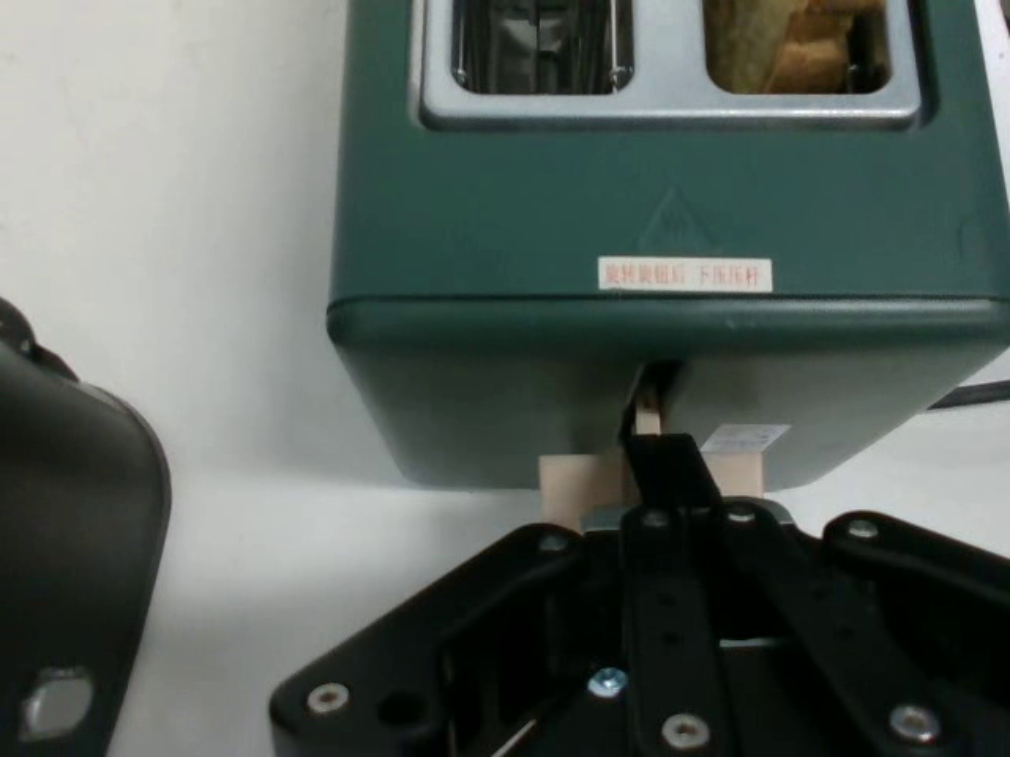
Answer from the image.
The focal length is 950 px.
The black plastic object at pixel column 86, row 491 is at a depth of 26.0 centimetres.
